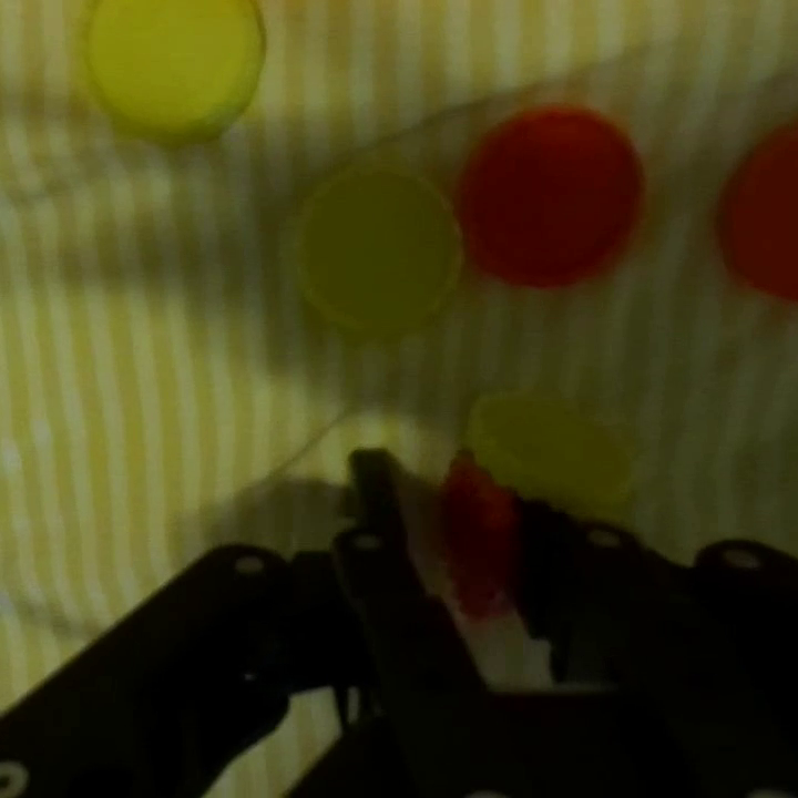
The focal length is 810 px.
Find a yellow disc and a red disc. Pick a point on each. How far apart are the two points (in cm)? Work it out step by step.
Yellow disc: pixel (172, 48), depth ≈ 14.0 cm
Red disc: pixel (551, 181), depth ≈ 14.6 cm
Difference across the image ≈ 7.0 cm
Depth difference = 14.6 − 14.0 = 0.6 cm
Total distance = √(difference across the image² + depth difference²) = √(7.0² + 0.6²) = 7.0 cm
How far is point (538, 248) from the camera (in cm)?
14.9
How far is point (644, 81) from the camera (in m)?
0.140
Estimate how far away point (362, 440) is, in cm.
16.7
